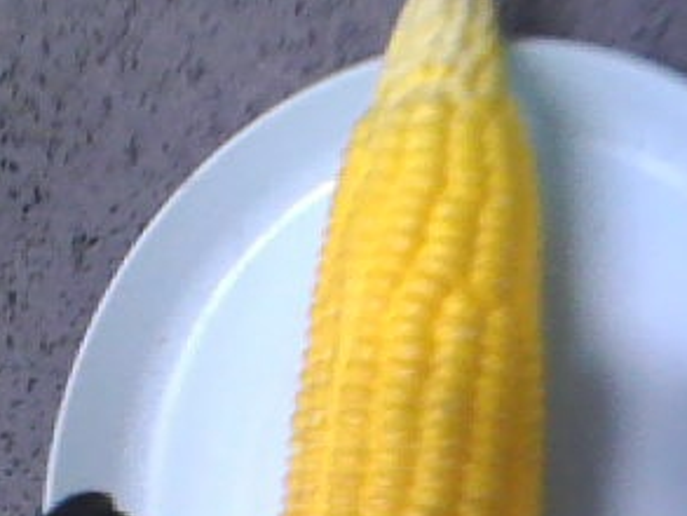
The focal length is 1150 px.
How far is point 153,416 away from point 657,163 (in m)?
0.13

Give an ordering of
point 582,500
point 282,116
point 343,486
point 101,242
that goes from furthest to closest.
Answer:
point 101,242, point 282,116, point 582,500, point 343,486

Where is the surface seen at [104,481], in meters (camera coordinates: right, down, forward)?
(-0.053, 0.051, 0.270)

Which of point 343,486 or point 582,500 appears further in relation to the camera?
point 582,500

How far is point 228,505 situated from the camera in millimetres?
267

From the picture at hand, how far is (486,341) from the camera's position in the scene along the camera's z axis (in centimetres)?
20.9

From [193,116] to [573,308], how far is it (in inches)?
4.36

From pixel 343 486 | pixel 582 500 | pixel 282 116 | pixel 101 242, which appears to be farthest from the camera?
pixel 101 242

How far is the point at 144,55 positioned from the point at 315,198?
69 mm

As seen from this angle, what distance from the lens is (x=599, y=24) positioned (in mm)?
255

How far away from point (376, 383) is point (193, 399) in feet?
0.26

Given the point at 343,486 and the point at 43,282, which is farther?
the point at 43,282

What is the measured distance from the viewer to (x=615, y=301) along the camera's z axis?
9.37 inches

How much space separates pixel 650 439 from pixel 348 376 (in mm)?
66

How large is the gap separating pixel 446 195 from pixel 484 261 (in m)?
0.01

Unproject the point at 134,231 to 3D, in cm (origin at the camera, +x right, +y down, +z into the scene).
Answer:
(-5.1, -0.7, 29.5)

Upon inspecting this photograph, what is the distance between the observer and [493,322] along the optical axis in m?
0.21

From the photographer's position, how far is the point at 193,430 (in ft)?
0.90

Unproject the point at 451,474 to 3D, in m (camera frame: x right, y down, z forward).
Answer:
(0.019, 0.039, 0.204)

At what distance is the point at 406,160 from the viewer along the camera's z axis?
21.7 centimetres

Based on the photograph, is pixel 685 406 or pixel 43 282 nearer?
pixel 685 406

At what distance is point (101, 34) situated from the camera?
311 millimetres

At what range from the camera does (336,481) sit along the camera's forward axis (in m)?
0.21
